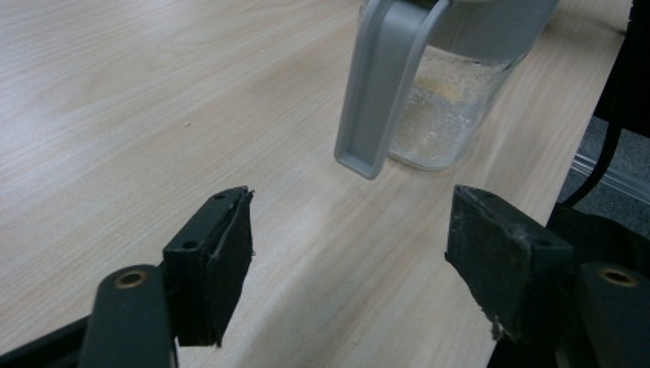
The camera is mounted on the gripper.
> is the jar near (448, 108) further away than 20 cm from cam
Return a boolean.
false
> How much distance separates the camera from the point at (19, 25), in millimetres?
230 mm
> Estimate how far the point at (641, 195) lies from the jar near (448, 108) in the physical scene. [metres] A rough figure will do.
1.38 m
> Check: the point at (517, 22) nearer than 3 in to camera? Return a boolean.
false
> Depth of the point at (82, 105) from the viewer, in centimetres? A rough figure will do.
19 cm
